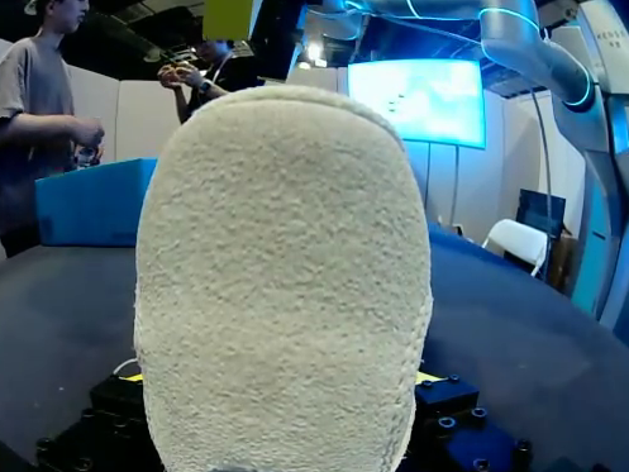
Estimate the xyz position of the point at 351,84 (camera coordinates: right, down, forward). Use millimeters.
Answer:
(329, -1253, 1944)

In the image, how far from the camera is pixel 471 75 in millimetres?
1371

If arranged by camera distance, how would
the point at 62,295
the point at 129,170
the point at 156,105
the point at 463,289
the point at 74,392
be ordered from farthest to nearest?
the point at 156,105 > the point at 129,170 > the point at 463,289 > the point at 62,295 > the point at 74,392

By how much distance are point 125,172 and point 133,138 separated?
2343 millimetres

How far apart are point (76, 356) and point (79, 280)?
0.536 feet

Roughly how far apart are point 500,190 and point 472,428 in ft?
8.91

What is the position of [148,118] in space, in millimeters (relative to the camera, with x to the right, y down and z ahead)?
(-1555, -1204, 2063)

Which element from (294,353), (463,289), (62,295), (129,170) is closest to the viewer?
(294,353)

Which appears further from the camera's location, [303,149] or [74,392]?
[74,392]

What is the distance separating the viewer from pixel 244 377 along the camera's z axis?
0.138 feet

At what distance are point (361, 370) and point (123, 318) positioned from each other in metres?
0.21

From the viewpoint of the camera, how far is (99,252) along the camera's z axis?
32.3cm

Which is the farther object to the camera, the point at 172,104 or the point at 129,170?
the point at 172,104

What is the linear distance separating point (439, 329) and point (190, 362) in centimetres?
20.7

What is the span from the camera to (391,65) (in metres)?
1.70

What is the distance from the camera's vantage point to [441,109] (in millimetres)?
1582

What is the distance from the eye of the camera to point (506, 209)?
6.941 feet

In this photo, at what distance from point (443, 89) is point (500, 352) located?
193.6 centimetres

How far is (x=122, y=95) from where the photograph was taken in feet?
5.85

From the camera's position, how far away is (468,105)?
1.46 metres

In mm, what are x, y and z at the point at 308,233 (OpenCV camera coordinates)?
(-1, 0, 47)

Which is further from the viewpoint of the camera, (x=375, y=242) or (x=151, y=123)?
(x=151, y=123)

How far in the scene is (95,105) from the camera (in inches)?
60.24
